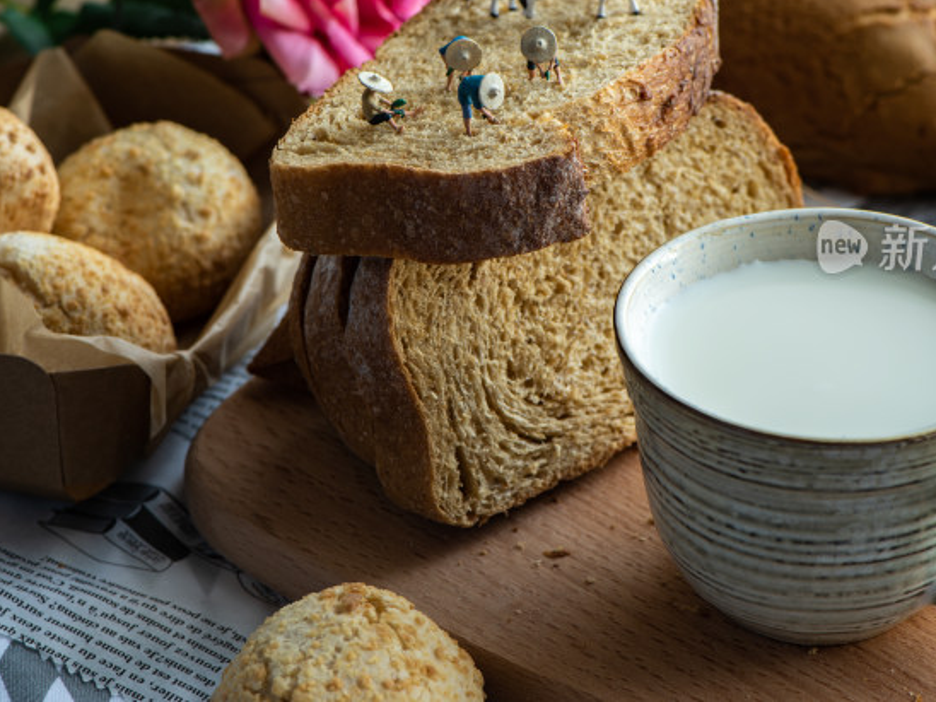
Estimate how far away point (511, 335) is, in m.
0.67
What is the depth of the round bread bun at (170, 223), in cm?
72.9
